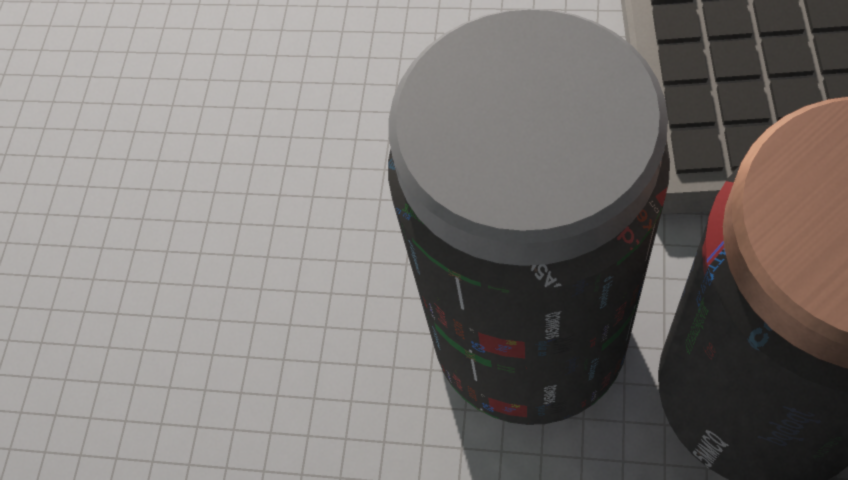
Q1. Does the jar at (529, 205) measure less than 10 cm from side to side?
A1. Yes.

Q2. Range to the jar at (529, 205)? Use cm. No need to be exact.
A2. 20

